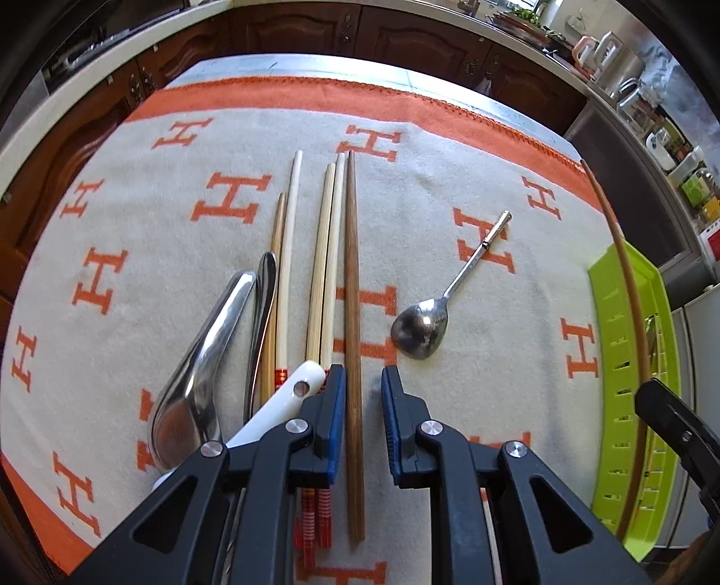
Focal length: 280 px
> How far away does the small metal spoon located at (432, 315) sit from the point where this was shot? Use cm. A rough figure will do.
14 cm.
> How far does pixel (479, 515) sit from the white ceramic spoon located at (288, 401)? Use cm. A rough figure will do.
9 cm.
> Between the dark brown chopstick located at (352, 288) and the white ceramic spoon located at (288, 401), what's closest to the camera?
The white ceramic spoon.
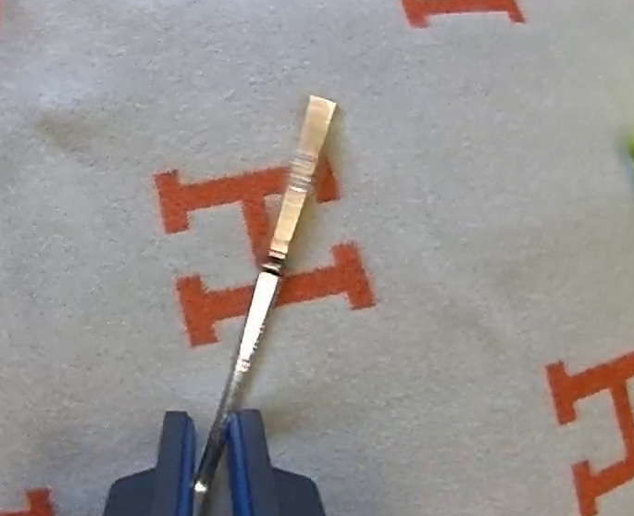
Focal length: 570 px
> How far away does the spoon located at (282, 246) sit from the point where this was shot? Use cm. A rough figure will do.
14 cm.
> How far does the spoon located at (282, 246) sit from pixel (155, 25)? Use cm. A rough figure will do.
8 cm.
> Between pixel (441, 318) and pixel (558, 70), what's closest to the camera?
Pixel (441, 318).
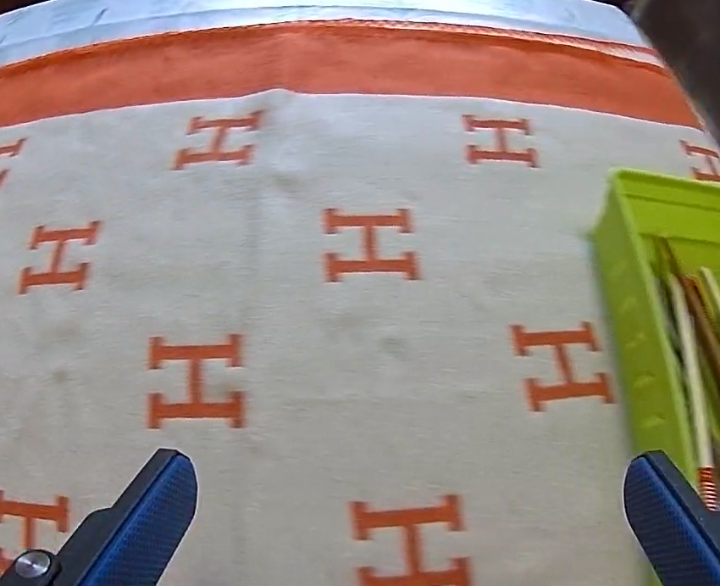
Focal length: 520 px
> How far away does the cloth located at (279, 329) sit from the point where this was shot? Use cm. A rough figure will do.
24 cm.
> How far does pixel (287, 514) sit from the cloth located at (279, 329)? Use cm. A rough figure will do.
8 cm.
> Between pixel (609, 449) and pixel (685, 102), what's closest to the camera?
Pixel (609, 449).
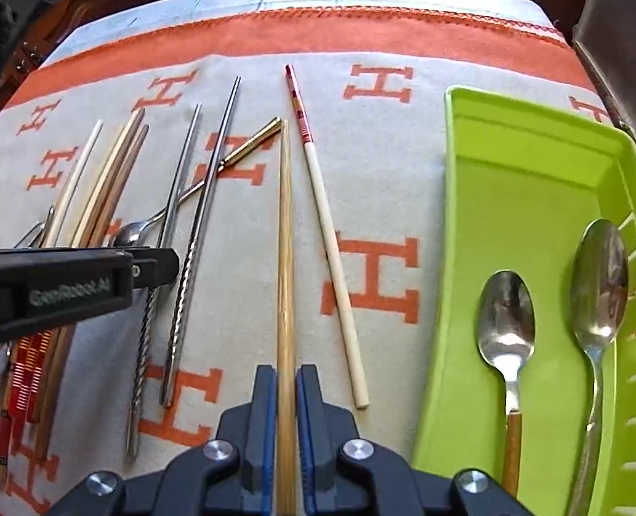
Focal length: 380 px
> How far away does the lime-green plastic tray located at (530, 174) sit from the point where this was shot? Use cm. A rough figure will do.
20 cm.
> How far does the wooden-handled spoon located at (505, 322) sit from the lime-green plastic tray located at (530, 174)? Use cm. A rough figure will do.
10 cm.
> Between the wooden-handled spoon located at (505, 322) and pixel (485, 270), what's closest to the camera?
The wooden-handled spoon located at (505, 322).
